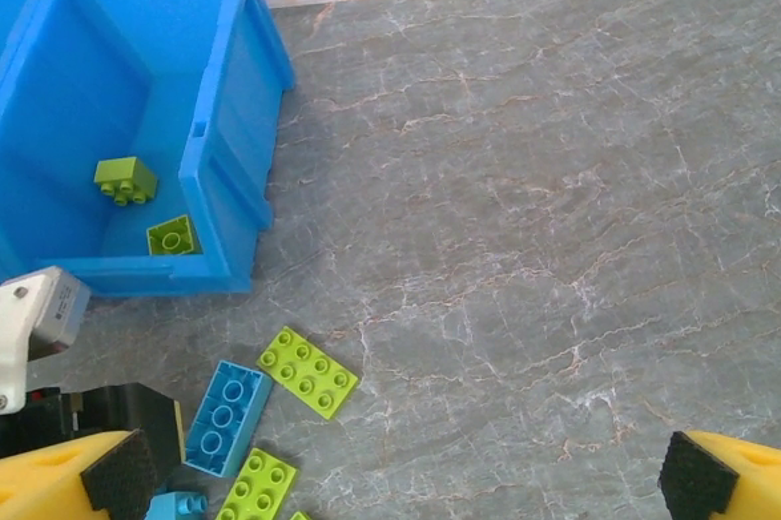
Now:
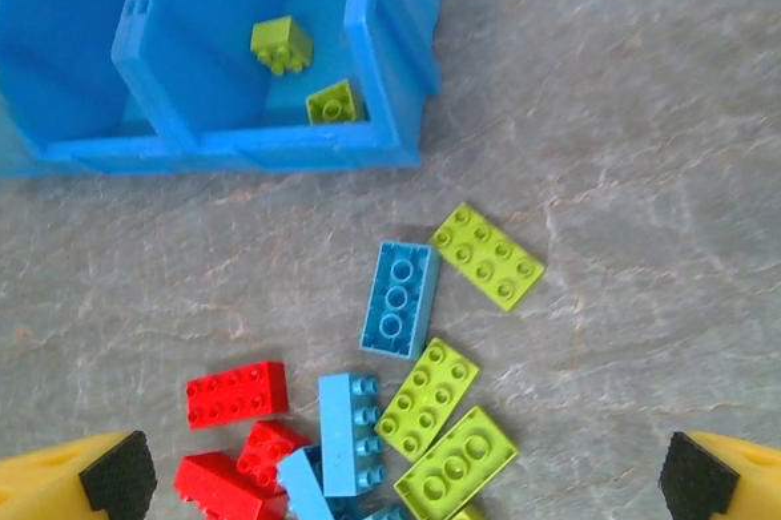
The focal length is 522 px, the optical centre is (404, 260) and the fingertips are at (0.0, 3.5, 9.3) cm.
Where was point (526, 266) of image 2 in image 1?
[341, 378]
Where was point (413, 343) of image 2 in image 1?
[230, 459]
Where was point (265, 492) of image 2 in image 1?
out of view
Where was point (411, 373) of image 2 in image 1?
[234, 484]
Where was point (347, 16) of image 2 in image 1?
[182, 170]
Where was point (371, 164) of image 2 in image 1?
[206, 290]
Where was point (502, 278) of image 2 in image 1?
[322, 390]
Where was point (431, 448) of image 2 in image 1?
out of view
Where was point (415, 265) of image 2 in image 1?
[247, 386]
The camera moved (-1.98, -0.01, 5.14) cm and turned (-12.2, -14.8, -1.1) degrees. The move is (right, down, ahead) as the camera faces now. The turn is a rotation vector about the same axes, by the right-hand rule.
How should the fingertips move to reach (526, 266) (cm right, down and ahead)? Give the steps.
Same point in image 1: (341, 378)
Lens distortion: small
With the camera's turn undone = (341, 378) rotated by (12.2, 14.8, 1.1) degrees = (476, 265)
Shift in x = 476 - 526 = -50 px
Pixels from centre = 476 - 404 = 72 px
Depth = (focal length * move right - pixels from centre * move ahead) / shift = (522 * (-1.98) - 72 * 5.14) / (-50) = (-1033.56 - 370.08) / (-50) = -1403.64 / (-50) = 28.1 cm
Right of the camera = (x - centre x) * depth / focal length = (526 - 404) * 28.1 / 522 = 6.6 cm
Down from the camera = (y - centre y) * depth / focal length = (266 - 260) * 28.1 / 522 = 0.3 cm
From the fingertips = (right, down, depth) - fingertips = (6.6, 0.3, 28.1) - (0.0, 3.5, 9.3) = (6.6, -3.2, 18.8) cm
Between the fingers? no
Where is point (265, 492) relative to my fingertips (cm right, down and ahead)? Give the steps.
Same point in image 1: out of view, so can't triangulate
Depth ~ 30.0 cm
Right of the camera ~ -8.1 cm
Down from the camera ~ 13.5 cm
From the fingertips = (right, down, depth) - fingertips = (-8.1, 13.5, 30.0) - (0.0, 3.5, 9.3) = (-8.1, 10.0, 20.7) cm
Between the fingers? no
